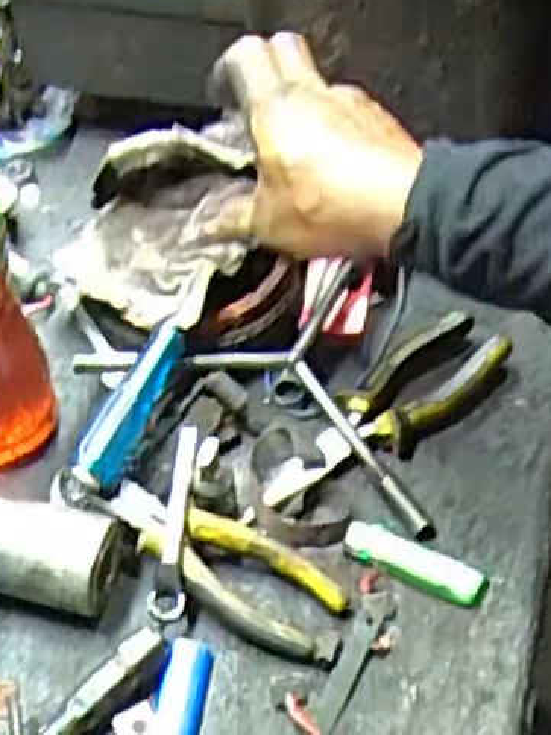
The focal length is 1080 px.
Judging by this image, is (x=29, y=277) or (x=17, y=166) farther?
(x=17, y=166)

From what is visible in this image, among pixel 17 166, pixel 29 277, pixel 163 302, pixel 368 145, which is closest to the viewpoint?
pixel 368 145

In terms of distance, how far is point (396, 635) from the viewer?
58.4 cm

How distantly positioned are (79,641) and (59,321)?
222 mm

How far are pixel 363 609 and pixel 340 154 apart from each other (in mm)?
240

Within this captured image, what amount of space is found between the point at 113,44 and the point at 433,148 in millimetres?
274

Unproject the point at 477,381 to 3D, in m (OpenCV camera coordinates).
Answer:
(0.120, 0.009, 0.658)

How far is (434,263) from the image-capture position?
0.524 metres

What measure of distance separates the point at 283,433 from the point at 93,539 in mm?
131

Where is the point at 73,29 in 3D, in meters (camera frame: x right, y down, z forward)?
(-0.131, -0.217, 0.716)

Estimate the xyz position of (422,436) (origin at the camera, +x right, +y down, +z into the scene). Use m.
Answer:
(0.088, 0.042, 0.650)

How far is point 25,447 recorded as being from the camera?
630 millimetres

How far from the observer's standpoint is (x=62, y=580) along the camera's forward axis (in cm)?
55.3

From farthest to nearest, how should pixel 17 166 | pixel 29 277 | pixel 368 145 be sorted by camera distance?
pixel 17 166 > pixel 29 277 > pixel 368 145

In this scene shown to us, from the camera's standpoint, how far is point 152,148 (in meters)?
0.632

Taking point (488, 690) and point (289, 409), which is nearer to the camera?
point (488, 690)

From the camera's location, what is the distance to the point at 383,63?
0.702m

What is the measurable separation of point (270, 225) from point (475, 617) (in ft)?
0.777

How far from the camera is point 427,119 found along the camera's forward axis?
744 mm

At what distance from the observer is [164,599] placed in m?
0.568

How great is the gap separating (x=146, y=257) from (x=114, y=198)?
58mm

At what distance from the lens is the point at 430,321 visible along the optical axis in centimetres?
71.7

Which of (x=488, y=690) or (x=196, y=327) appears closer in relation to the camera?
(x=488, y=690)
